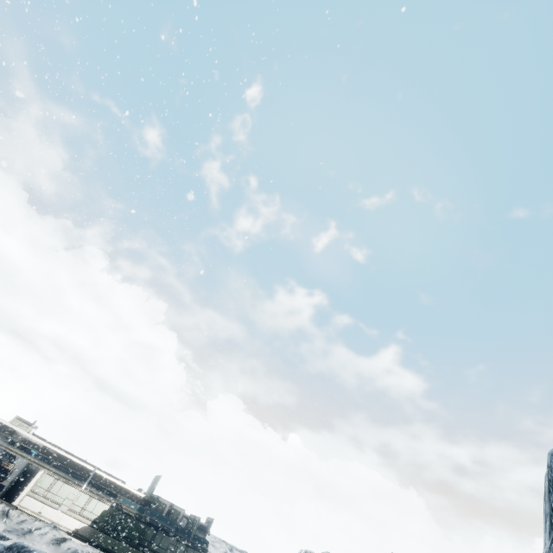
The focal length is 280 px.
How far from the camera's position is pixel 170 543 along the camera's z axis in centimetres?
2739

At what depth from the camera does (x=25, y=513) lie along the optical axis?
23.8m

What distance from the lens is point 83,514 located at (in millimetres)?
25422

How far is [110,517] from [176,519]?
23.6 feet

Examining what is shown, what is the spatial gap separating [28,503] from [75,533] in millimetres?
4862

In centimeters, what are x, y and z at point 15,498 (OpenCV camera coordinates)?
(-2261, 1931, 2400)

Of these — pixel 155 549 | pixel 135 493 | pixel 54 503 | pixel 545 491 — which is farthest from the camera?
pixel 135 493

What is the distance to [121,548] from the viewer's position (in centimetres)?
2558

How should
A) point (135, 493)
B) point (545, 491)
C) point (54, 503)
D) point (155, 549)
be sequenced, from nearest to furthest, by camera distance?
point (545, 491)
point (54, 503)
point (155, 549)
point (135, 493)

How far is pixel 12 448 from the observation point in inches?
1011

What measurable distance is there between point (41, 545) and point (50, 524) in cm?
264

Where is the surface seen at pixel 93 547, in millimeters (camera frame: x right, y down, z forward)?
(-16358, 24247, 24750)

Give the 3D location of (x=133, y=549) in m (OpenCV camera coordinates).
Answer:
(-13.40, 25.62, 25.91)

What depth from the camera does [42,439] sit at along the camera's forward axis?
31.2 m

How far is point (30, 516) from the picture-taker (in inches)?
938

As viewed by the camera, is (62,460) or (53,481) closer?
(53,481)

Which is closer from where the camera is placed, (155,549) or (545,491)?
(545,491)

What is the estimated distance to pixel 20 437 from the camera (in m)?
27.5

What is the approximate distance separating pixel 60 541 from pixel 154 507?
995 cm

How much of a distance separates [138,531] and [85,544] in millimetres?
4292

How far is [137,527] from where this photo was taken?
87.9 feet

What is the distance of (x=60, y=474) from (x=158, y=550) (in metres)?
11.9
